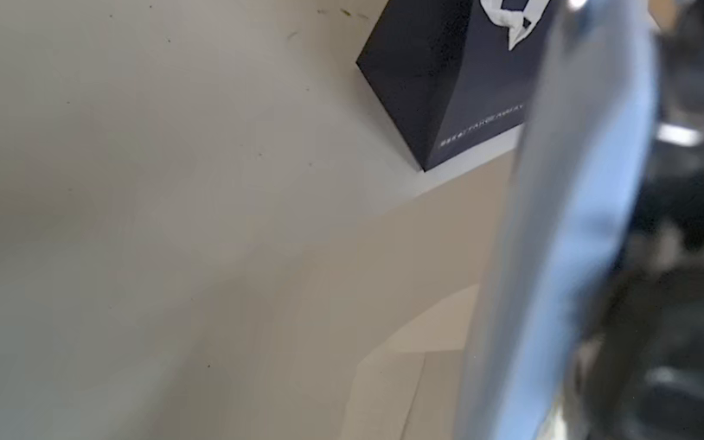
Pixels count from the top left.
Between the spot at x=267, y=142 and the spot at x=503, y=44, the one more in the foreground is the spot at x=503, y=44.
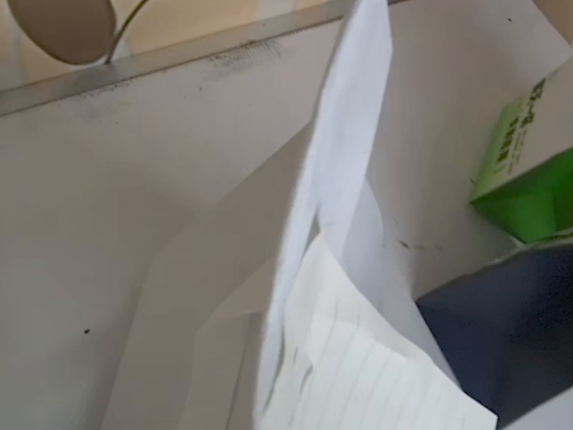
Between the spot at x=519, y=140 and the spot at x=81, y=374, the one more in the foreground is the spot at x=81, y=374.
